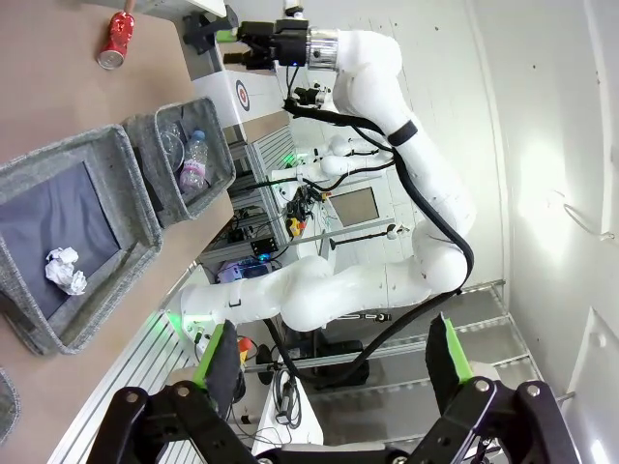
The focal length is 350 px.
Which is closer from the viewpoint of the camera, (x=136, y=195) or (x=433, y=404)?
(x=136, y=195)

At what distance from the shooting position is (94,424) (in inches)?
19.64

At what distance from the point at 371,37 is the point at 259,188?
136.4 cm

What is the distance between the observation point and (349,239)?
10.593 ft

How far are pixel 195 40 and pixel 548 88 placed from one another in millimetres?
2772

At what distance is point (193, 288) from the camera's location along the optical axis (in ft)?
3.00

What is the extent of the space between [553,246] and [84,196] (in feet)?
9.63

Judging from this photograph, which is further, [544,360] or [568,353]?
[544,360]

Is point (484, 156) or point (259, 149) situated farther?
point (484, 156)

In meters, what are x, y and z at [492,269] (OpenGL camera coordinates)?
(2.095, -0.372, -3.750)

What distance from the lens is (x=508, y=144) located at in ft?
9.53

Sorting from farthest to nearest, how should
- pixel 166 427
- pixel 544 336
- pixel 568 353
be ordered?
pixel 544 336, pixel 568 353, pixel 166 427

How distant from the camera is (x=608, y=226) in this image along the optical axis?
59.93 inches

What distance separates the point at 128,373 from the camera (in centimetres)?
63.6

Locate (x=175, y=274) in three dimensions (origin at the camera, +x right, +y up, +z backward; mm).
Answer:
(-280, -74, -670)

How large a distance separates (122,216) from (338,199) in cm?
236.0

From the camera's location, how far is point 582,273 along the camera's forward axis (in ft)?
6.27

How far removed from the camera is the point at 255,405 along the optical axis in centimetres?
109.2

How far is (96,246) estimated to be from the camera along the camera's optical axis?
466 millimetres

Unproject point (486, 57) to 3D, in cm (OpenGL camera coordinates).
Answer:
(165.1, 172.9, -278.1)

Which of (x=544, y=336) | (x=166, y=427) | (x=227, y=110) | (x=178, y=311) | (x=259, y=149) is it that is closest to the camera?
(x=166, y=427)

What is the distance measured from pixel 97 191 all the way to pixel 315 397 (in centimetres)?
336.6

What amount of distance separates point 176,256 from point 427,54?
123.02 inches
